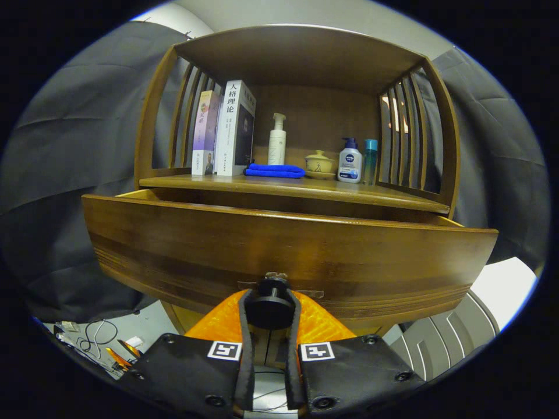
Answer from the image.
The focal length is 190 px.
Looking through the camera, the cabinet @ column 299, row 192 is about 25.2 cm away.
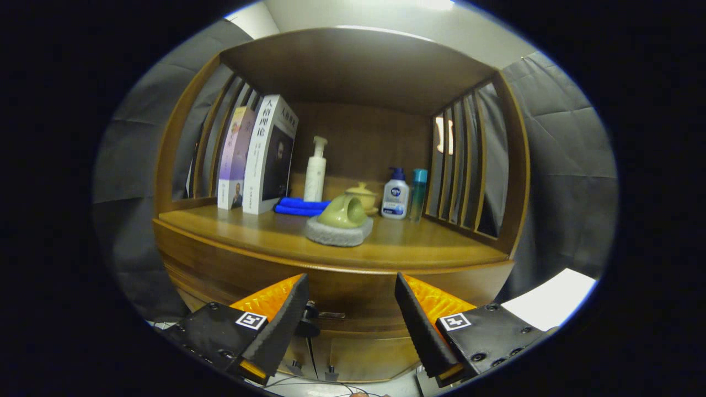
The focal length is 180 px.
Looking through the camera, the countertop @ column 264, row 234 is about 20.4 cm away.
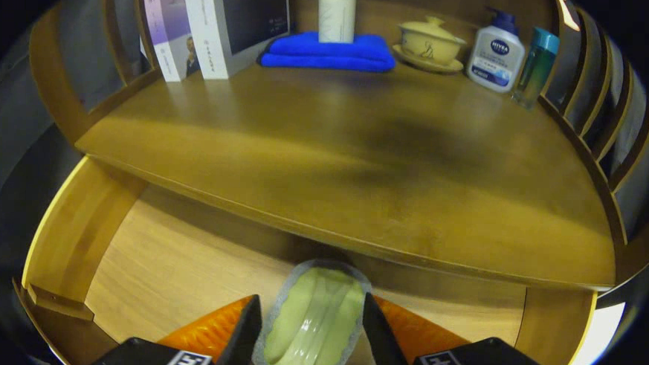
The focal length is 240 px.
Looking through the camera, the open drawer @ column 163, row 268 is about 18.9 cm away.
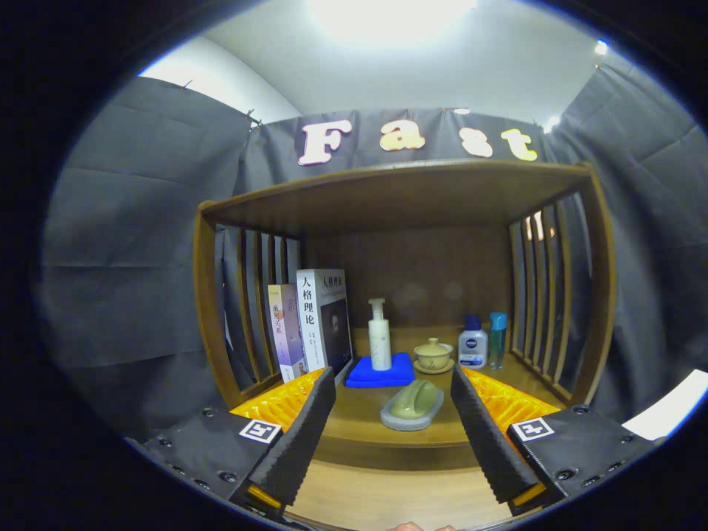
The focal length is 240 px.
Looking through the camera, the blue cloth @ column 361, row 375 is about 42.4 cm away.
